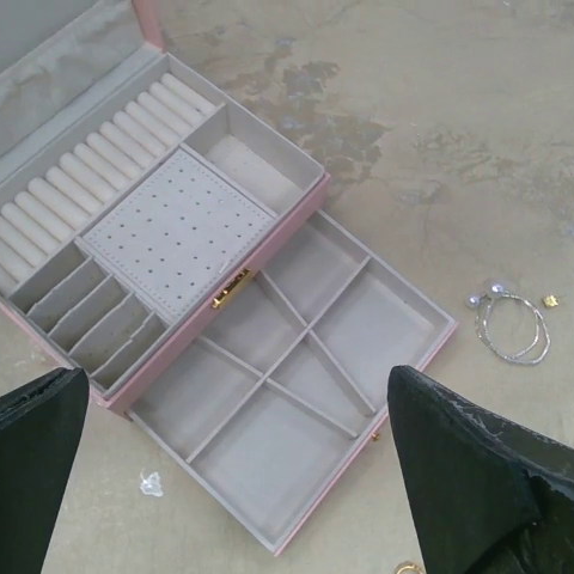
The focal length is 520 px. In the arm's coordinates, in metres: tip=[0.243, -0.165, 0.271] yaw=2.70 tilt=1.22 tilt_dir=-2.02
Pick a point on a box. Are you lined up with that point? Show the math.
Box: at (104, 190)
Where the gripper would land if lowered straight down: (237, 455)
Gap right in the picture ≈ -0.102 m
Gap up in the picture ≈ 0.181 m
Picture right, in the arm's axes = (cos(yaw), sin(yaw)) = (cos(2.70), sin(2.70)) = (-0.904, 0.427)
Picture up, in the arm's axes = (-sin(yaw), cos(yaw)) = (-0.427, -0.904)
Move = gap right × picture right + gap up × picture up = -0.102 × (-0.904, 0.427) + 0.181 × (-0.427, -0.904) = (0.015, -0.207) m
Target = tip + move = (0.243, -0.165) + (0.015, -0.207) = (0.258, -0.372) m
Length of the move = √(0.015² + (-0.207)²) = 0.208 m
Lined up (within 0.02 m)? 0.208 ≥ 0.02, so no
